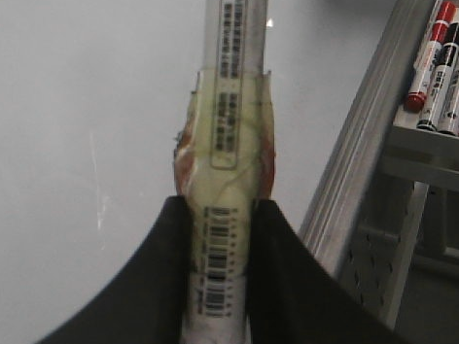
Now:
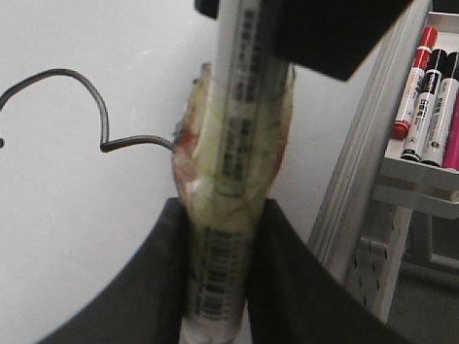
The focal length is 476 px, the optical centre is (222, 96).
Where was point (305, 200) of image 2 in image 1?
[316, 143]
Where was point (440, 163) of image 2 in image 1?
[456, 133]
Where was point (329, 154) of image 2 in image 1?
[341, 100]
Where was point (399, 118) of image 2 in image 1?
[414, 90]
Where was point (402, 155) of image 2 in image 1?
[417, 126]
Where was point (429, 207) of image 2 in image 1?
[444, 182]
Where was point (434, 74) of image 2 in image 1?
[451, 47]
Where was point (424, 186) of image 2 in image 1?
[439, 157]
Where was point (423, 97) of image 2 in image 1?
[440, 69]
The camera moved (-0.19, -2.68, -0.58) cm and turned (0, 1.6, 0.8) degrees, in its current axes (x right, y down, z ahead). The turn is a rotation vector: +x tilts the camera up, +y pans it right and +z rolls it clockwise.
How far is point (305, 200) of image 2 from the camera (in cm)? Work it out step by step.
Match in image 1: (316, 143)
Lens distortion: small
Corrected for the turn = (316, 143) rotated by (0, -1.6, -0.8) degrees = (303, 142)
Disparity in y = 142 - 200 = -58 px
Pixels from centre = 142 - 96 = 46 px
Depth = (focal length · move down - pixels from centre · move ahead) / disparity = (476 · (-2.68) - 46 · (-0.58)) / (-58) = (-1275.68 - (-26.68)) / (-58) = -1249 / (-58) = 21.5 cm
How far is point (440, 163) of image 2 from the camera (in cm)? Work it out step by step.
Match in image 1: (456, 133)
Lens distortion: small
Corrected for the turn = (456, 133) rotated by (0, -1.6, -0.8) degrees = (440, 129)
Disparity in y = 129 - 163 = -34 px
Pixels from centre = 129 - 96 = 33 px
Depth = (focal length · move down - pixels from centre · move ahead) / disparity = (476 · (-2.68) - 33 · (-0.58)) / (-34) = (-1275.68 - (-19.14)) / (-34) = -1256.54 / (-34) = 37.0 cm
